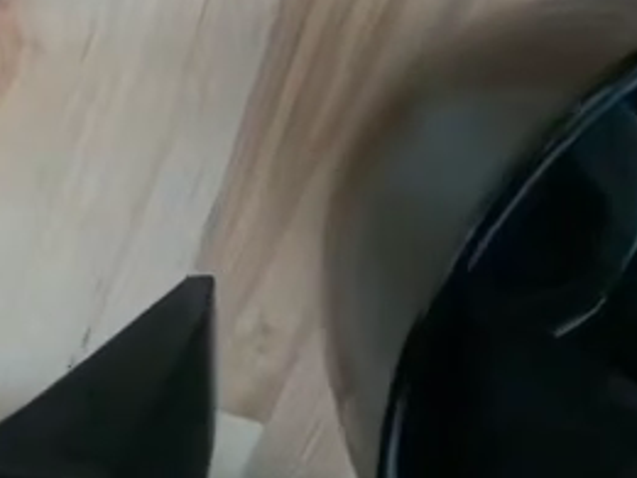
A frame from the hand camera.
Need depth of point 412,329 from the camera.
Point 412,329 sits about 0.09 m away.

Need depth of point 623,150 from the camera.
Point 623,150 sits about 0.19 m away.

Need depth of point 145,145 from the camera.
Point 145,145 sits about 0.16 m away.

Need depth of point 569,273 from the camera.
Point 569,273 sits about 0.20 m away.

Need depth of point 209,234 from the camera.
Point 209,234 sits about 0.17 m away.

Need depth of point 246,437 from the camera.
Point 246,437 sits about 0.20 m away.

